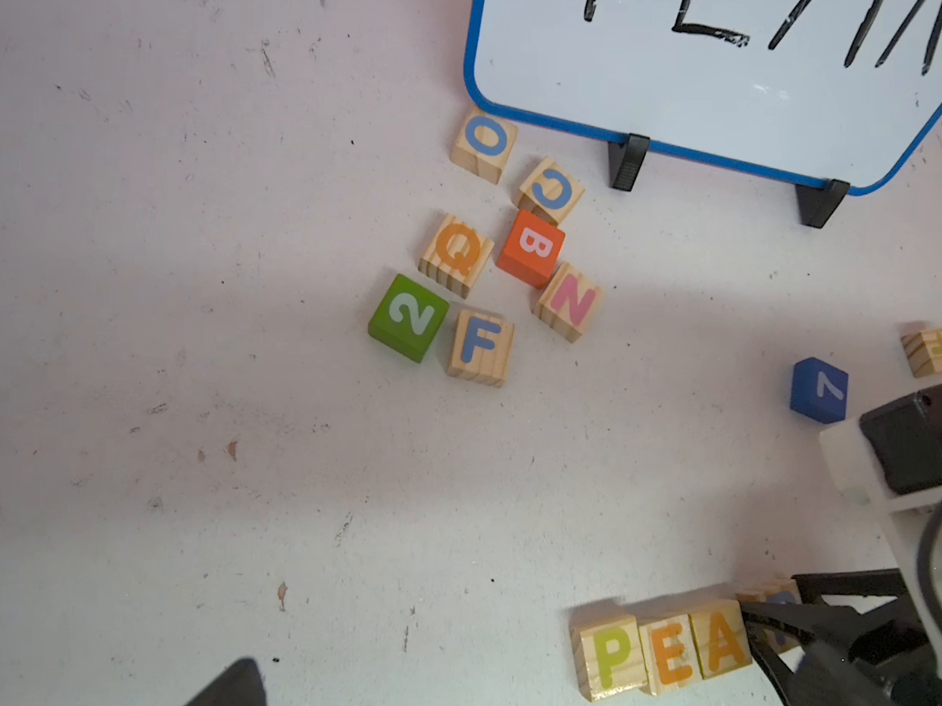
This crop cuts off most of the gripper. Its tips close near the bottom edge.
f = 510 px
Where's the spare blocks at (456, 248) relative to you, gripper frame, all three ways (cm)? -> 2.8 left; 3.4 up; 20.9 forward
